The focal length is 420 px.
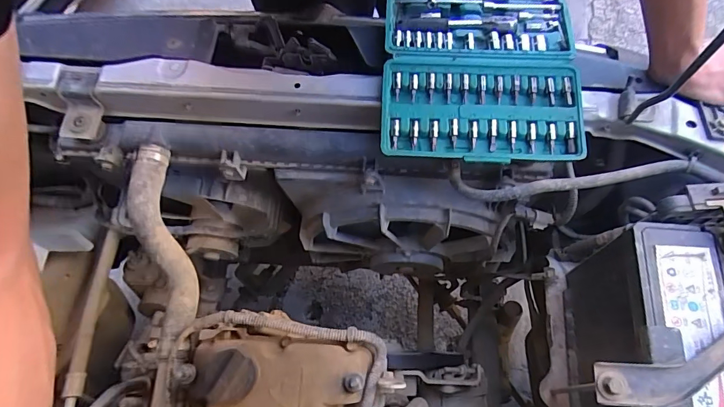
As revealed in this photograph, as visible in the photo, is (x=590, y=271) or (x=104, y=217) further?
(x=104, y=217)

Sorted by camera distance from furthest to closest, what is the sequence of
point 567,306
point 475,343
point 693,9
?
1. point 475,343
2. point 567,306
3. point 693,9

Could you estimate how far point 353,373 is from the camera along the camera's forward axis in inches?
18.58

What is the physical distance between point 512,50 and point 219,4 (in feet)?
6.29

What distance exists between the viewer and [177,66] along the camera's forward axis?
56.4 cm

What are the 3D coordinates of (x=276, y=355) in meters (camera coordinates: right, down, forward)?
(-0.095, 0.174, 0.484)

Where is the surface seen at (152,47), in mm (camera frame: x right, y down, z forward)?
(-262, -195, 579)

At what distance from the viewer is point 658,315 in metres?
0.35

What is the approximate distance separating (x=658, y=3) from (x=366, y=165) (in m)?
0.36

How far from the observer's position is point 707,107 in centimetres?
44.3

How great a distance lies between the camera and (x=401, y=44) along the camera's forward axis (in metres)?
0.52

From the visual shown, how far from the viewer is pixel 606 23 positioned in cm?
162.9

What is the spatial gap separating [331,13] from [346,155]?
233 millimetres

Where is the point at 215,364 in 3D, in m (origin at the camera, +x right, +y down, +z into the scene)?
(-0.156, 0.175, 0.468)

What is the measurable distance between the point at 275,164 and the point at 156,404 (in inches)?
12.73

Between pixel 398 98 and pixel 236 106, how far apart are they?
203 millimetres

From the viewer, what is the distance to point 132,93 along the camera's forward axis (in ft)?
1.84

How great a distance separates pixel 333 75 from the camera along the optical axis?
1.758 feet

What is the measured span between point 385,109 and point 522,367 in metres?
1.03

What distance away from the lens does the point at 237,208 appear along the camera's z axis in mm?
725

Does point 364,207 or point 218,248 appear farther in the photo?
point 218,248

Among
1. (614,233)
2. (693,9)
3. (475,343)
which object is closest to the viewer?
(693,9)

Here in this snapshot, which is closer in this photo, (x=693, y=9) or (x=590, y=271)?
(x=693, y=9)
